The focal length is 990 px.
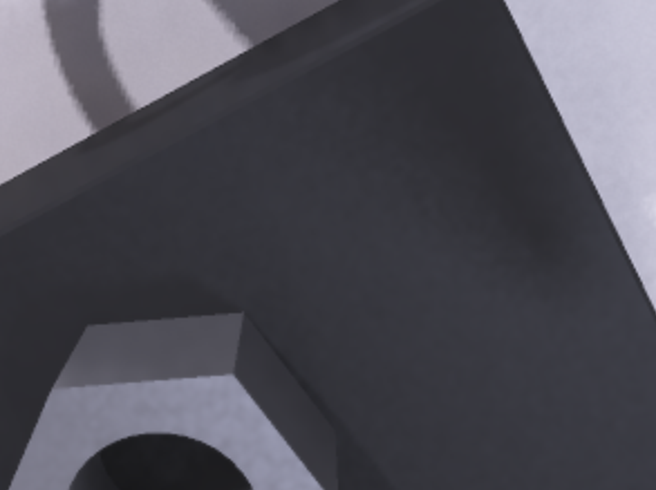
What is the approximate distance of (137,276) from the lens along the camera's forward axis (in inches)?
5.43

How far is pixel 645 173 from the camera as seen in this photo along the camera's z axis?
0.215 metres

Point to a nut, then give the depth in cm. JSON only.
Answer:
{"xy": [193, 397], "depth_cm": 12.1}

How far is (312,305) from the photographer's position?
0.140 m

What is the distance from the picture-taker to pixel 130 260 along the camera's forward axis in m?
0.137

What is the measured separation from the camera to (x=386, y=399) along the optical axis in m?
0.144

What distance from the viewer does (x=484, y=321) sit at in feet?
0.462

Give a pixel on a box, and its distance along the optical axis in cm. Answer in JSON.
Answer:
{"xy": [357, 274], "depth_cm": 13.8}

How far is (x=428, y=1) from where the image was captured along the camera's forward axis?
128 mm

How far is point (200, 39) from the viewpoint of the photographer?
0.204 metres

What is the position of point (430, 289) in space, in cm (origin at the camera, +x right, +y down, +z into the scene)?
(1.4, 0.6, 13.9)
